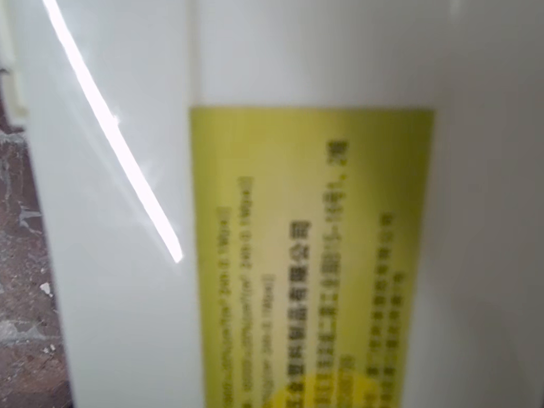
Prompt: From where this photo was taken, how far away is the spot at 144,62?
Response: 4.5 cm

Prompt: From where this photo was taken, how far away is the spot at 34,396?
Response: 20.8 cm

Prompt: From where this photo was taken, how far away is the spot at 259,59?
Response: 4.5 cm

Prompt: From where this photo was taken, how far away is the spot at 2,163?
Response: 19.3 cm

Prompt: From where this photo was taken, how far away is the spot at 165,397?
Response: 5.6 cm

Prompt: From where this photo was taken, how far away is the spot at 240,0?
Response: 4.3 cm

